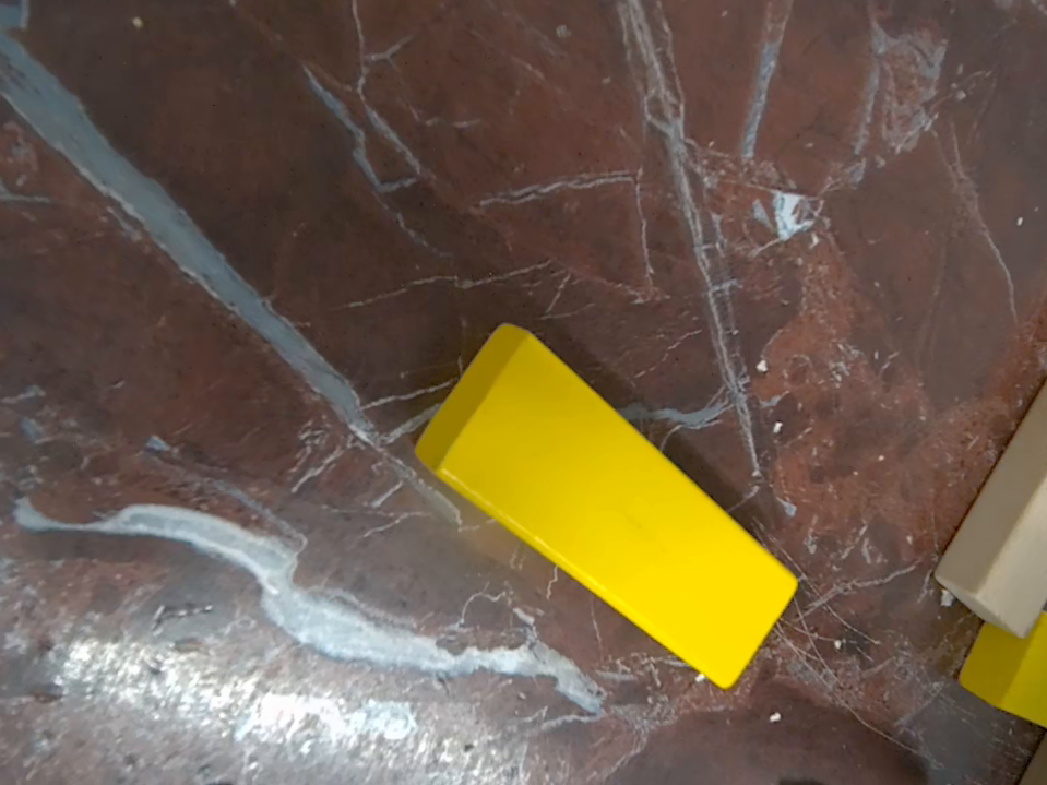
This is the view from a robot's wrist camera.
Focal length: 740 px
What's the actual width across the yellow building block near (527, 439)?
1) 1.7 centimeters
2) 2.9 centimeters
2
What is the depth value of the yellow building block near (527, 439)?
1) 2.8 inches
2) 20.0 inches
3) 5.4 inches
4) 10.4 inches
3
